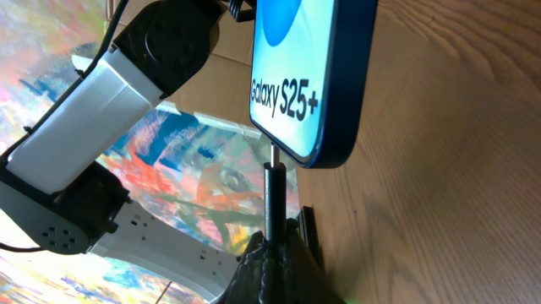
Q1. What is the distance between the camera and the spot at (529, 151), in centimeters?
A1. The spot at (529, 151) sits about 21.6 centimeters away.

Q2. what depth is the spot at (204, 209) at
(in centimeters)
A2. Depth: 119.2 centimeters.

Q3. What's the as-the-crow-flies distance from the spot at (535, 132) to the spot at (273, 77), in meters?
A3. About 0.251 meters, straight-line.

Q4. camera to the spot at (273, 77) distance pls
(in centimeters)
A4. About 7.8 centimeters.

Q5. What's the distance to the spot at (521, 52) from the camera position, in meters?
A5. Roughly 0.243 meters.

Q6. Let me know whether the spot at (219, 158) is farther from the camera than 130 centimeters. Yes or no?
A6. no

